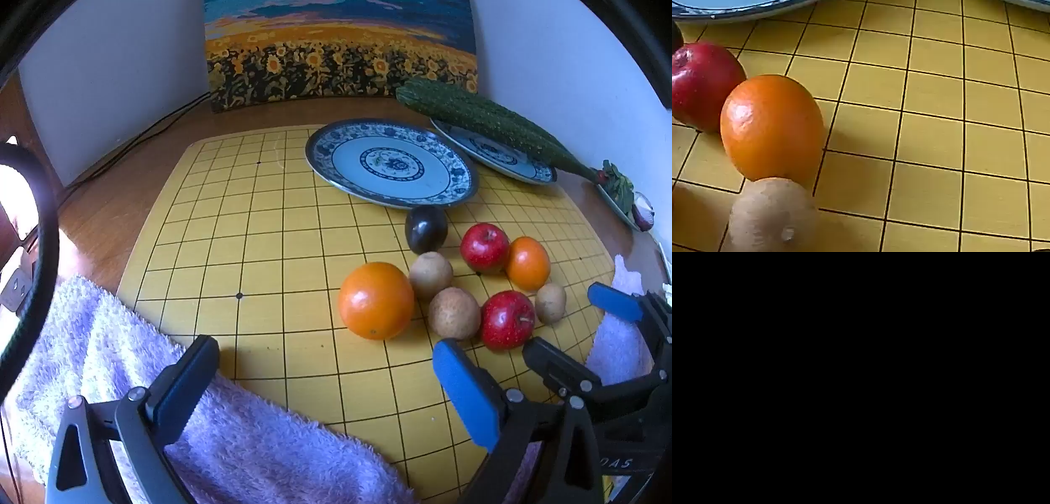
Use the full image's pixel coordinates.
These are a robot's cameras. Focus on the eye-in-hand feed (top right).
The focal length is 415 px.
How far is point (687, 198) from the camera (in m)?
0.13
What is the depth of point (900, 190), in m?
0.13
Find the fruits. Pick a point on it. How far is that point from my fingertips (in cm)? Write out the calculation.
Where the fingertips would meet: at (851, 248), depth: about 12.9 cm
Fruits: at (701, 86), depth: about 12.6 cm
Ahead = object depth - fingertip depth = 12.6 - 12.9 = -0.3 cm
Right of the fingertips: about -4.8 cm
Down from the fingertips: about -5.2 cm
Total distance = sqrt(ahead^2 + right^2 + down^2) = sqrt((-0.3)^2 + (-4.8)^2 + (-5.2)^2) = 7.1 cm
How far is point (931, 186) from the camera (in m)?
0.13
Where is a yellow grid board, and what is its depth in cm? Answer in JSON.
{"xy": [982, 154], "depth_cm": 14.0}
